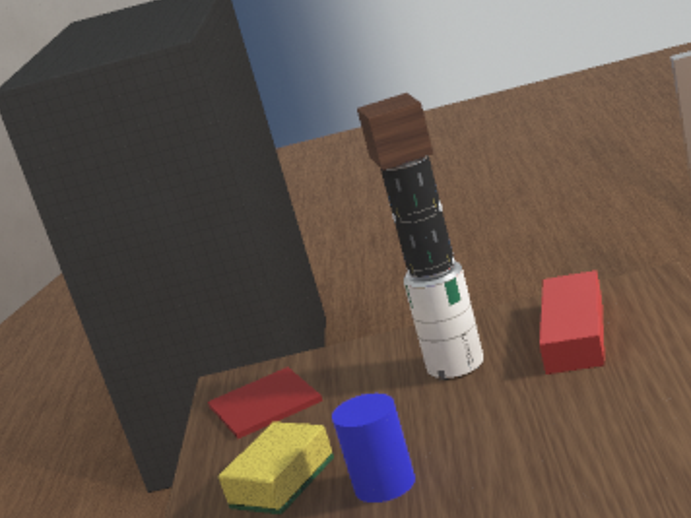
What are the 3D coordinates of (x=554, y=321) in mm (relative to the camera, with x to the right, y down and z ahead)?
(229, 68, 1336)

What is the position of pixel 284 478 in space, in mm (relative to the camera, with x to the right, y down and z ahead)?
(-60, 215, 1190)

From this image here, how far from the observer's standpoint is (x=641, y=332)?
1.340 m

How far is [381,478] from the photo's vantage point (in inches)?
45.32

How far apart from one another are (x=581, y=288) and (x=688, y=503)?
0.406 meters

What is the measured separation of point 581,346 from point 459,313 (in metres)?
0.137

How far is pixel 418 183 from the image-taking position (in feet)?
4.187

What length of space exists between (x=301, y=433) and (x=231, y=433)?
156 millimetres

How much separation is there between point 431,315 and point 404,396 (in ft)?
0.324

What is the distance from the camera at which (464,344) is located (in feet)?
4.392

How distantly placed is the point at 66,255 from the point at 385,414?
1.722m

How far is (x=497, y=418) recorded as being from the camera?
1.250m

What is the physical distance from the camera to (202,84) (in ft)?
8.492

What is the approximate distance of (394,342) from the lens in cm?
148.4

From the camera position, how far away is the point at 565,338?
1290 millimetres

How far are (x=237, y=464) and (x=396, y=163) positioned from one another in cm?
34.7

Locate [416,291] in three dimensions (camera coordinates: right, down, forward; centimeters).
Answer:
(7.7, 3.6, 132.0)

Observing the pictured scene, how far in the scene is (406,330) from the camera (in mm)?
1506
